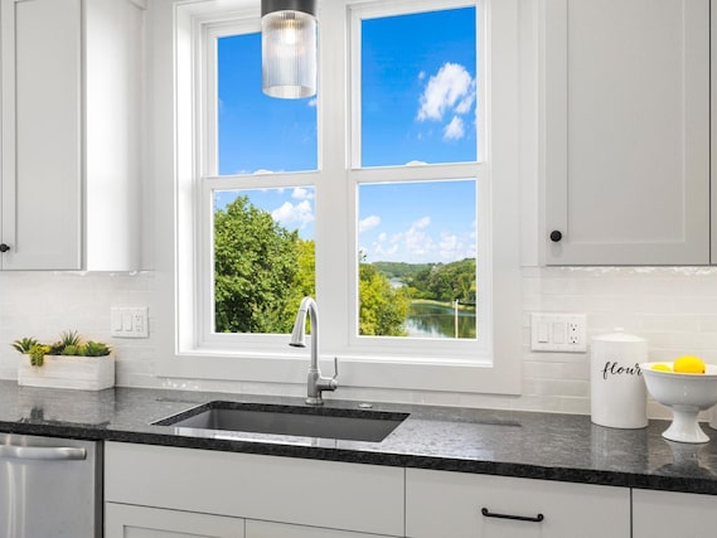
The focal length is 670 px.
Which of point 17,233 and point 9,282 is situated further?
point 9,282

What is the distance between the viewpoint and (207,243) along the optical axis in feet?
8.85

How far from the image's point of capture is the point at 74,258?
2.29m

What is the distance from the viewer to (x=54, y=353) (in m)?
2.63

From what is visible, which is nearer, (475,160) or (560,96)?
(560,96)

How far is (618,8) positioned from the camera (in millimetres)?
1861

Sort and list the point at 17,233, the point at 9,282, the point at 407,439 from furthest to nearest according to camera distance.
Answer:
1. the point at 9,282
2. the point at 17,233
3. the point at 407,439

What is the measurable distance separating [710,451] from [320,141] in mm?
1634

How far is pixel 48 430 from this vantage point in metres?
1.99

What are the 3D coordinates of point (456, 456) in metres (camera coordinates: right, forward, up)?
(0.25, 1.67, -0.47)

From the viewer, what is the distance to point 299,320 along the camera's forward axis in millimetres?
2230

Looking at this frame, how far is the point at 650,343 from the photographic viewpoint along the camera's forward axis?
212 centimetres

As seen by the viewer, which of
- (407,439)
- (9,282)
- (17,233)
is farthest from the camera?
(9,282)

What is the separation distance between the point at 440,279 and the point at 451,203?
0.92ft

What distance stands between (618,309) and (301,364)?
1.11 m

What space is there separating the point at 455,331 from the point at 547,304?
14.3 inches

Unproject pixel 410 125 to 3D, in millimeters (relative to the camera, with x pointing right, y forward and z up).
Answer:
(193, 2487, 536)

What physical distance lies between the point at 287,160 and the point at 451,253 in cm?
75

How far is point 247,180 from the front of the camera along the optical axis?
8.69ft

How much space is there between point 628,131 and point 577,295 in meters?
0.58

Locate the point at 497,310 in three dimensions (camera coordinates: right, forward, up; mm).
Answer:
(464, 2233, -139)

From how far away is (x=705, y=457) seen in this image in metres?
1.65

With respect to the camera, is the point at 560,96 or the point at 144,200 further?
the point at 144,200
